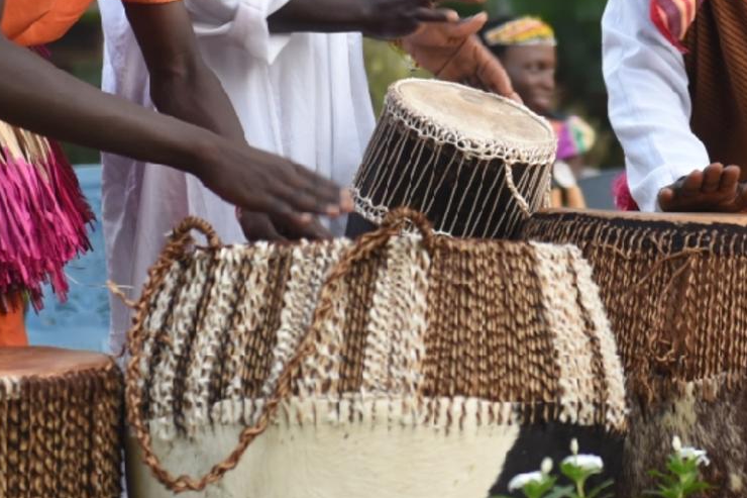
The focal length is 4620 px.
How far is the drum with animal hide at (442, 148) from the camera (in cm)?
755.9
